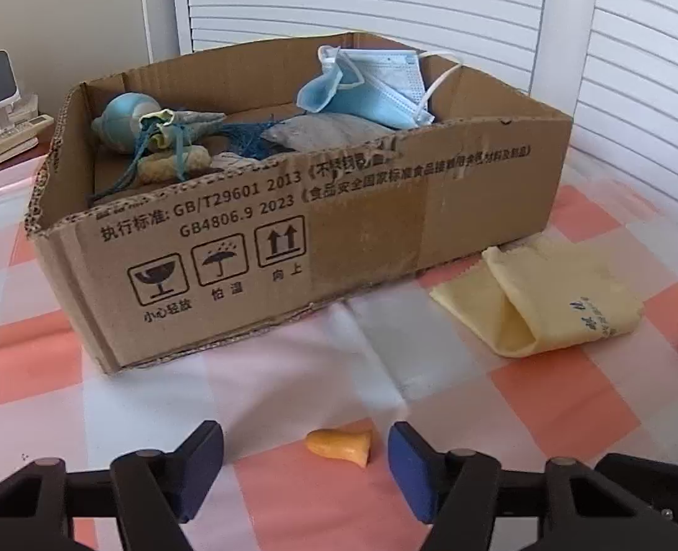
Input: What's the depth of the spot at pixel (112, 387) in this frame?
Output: Approximately 6.9 in.
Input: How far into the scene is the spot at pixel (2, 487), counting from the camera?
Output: Approximately 2.7 in.
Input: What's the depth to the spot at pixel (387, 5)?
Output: Close to 20.8 in.
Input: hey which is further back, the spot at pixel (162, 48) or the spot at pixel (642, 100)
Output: The spot at pixel (162, 48) lies farther out.
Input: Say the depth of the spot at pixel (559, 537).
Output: That's 2.4 in.
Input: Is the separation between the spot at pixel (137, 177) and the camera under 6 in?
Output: No.
